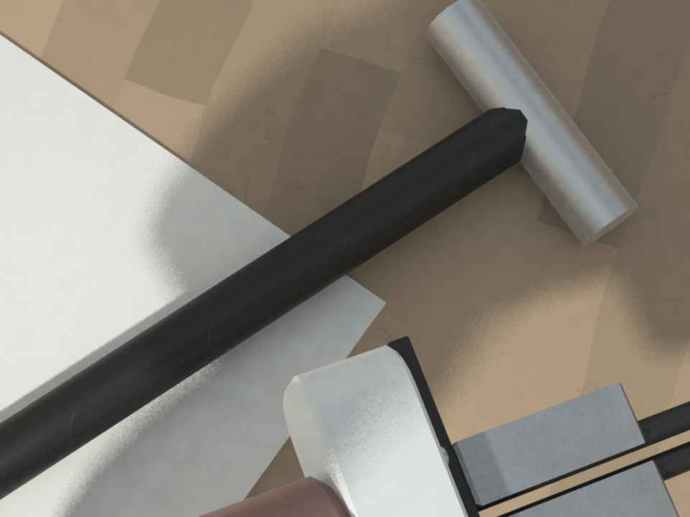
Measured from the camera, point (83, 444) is 0.463 m away.
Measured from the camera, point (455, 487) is 0.296 m away.
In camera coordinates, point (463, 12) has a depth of 0.496 m.
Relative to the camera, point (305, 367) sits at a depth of 0.486 m.
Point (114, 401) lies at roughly 0.458 m from the camera.
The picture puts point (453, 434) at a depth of 0.481 m.
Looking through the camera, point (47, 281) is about 0.493 m away.
